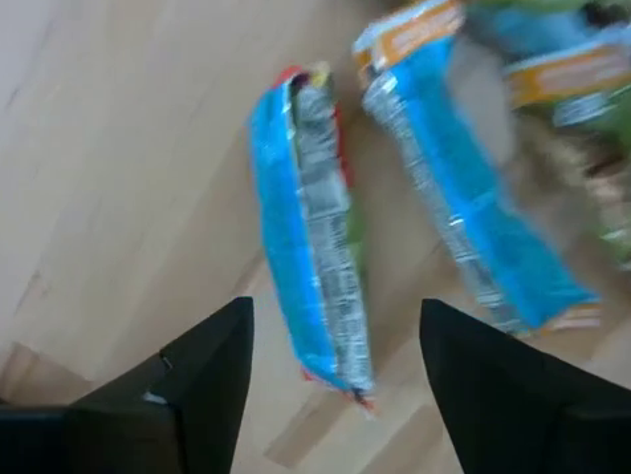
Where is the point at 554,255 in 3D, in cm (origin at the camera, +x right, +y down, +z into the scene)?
(8.3, 0.6, 15.2)

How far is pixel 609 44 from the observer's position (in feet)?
0.41

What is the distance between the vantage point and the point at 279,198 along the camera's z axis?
0.463 feet

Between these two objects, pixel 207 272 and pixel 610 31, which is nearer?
pixel 610 31

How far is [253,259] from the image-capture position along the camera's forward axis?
0.17 metres

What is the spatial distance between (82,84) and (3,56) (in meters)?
0.03

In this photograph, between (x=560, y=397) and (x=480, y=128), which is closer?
(x=560, y=397)

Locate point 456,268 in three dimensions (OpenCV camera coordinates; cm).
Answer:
(5.6, 1.3, 17.3)

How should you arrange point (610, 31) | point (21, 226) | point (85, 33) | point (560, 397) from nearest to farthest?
point (560, 397) → point (610, 31) → point (85, 33) → point (21, 226)

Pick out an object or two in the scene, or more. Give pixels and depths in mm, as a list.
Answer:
- blue bar (314, 238): 147 mm

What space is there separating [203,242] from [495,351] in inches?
4.82

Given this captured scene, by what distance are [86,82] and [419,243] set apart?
13.8 centimetres

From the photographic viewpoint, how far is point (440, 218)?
14.9 cm

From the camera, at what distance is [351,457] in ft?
0.67

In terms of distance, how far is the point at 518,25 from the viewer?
12.9 cm

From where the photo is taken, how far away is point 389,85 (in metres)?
0.13

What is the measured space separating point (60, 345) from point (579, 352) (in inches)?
8.89

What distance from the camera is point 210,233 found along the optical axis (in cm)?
16.9
